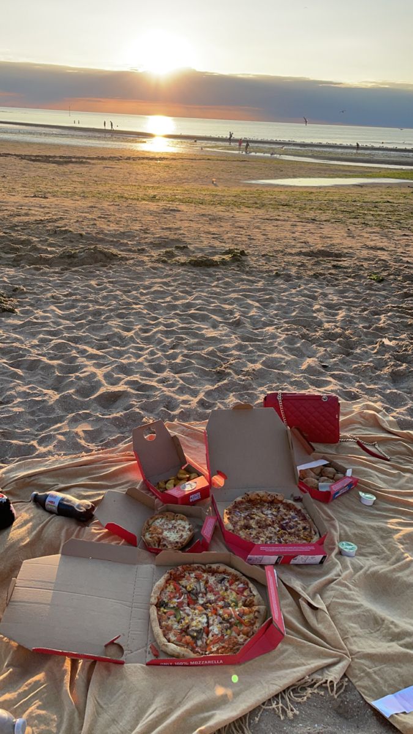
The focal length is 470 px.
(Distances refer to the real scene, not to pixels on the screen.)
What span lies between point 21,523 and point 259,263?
6333 mm

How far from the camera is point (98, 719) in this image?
189 cm

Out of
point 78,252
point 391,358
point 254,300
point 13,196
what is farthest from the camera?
point 13,196

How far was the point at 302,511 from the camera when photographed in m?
2.93

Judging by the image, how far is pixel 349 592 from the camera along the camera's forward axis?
97.3 inches

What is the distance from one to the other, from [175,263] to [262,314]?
2.46 m

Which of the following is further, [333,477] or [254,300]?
[254,300]

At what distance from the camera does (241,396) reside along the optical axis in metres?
4.40

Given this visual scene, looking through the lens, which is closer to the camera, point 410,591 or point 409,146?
point 410,591

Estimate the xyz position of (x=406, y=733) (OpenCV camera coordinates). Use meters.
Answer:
(0.80, 1.46, 1.89)

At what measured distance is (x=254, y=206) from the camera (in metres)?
13.9

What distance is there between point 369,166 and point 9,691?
137 ft

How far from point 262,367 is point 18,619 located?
329 cm

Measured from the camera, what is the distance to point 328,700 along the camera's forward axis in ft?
6.68

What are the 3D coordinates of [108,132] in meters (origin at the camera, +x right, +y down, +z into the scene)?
(-13.66, -32.73, 66.12)

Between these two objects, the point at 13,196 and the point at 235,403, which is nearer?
the point at 235,403

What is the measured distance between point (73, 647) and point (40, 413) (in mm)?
2240

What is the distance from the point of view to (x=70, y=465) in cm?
332

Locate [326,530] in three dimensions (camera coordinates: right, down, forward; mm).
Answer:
(678, 925, 2680)

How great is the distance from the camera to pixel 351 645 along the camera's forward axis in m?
2.24

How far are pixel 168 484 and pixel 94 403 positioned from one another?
1.35m

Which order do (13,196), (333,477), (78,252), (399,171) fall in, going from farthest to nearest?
(399,171)
(13,196)
(78,252)
(333,477)

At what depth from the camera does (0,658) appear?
2170mm
